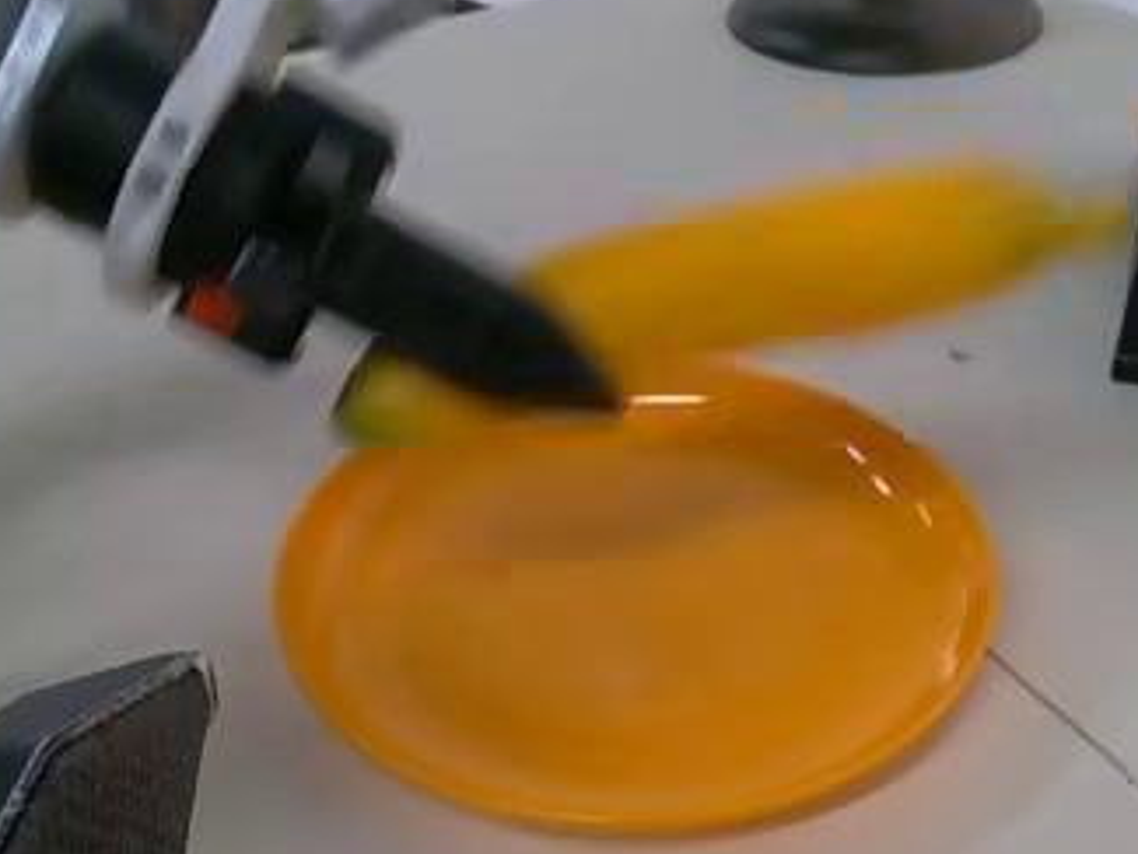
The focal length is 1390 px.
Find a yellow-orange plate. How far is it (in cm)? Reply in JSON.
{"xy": [677, 617], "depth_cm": 39.0}
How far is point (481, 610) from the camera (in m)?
0.396
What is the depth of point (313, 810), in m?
0.344
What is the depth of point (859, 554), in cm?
40.3
